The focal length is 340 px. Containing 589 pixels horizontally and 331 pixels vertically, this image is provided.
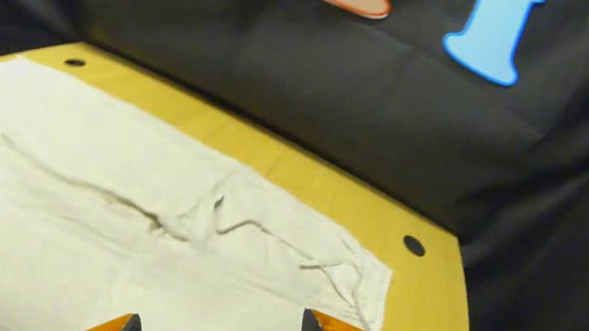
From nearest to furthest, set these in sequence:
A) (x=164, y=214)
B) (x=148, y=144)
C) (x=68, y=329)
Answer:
(x=68, y=329)
(x=164, y=214)
(x=148, y=144)

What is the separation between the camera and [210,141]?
0.612m

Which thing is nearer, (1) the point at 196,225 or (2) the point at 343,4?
(1) the point at 196,225

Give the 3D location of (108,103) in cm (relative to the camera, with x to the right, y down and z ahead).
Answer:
(-34.5, -13.8, 55.5)

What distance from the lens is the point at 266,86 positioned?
2.349ft

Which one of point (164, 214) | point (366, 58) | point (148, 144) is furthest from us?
point (366, 58)

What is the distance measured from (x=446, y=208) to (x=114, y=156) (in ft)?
2.443

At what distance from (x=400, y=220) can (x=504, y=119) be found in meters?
0.355

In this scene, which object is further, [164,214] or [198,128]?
[198,128]

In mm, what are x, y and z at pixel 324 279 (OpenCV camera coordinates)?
(46, 175, 439)

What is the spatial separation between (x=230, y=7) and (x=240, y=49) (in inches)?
4.28

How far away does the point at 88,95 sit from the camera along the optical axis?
548 mm

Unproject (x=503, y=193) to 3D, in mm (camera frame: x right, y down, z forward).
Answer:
(534, 70, 724)

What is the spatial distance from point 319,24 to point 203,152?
1.230 ft

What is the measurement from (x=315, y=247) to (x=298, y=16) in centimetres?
50.1

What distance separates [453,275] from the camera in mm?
632

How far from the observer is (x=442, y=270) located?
62.0 centimetres

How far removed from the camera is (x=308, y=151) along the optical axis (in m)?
0.773

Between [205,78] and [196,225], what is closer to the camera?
[196,225]

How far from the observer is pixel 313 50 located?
66.0 centimetres

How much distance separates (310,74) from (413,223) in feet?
1.413

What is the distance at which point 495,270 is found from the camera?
0.794 meters

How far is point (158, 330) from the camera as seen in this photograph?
26.2 cm
